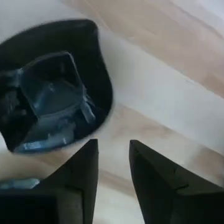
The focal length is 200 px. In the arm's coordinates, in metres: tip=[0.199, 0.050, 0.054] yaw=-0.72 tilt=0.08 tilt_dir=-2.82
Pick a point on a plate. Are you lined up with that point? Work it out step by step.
Plate: at (45, 93)
Where the gripper would land: (111, 107)
Offset right in the image: about -0.042 m
Offset up in the image: about 0.020 m
Image right, in the arm's axes = (cos(yaw), sin(yaw)) = (cos(-0.72), sin(-0.72)) = (0.752, -0.659)
Image up, in the arm's axes = (-sin(yaw), cos(yaw)) = (0.659, 0.752)
Move = offset right * image right + offset up * image up = -0.042 * (0.752, -0.659) + 0.020 * (0.659, 0.752) = (-0.018, 0.043) m
New position = tip + move = (0.199, 0.050) + (-0.018, 0.043) = (0.181, 0.093) m
Distance to move = sqrt((-0.018)^2 + 0.043^2) = 0.047 m
Lined up (within 0.02 m)? 0.047 >= 0.02, so no
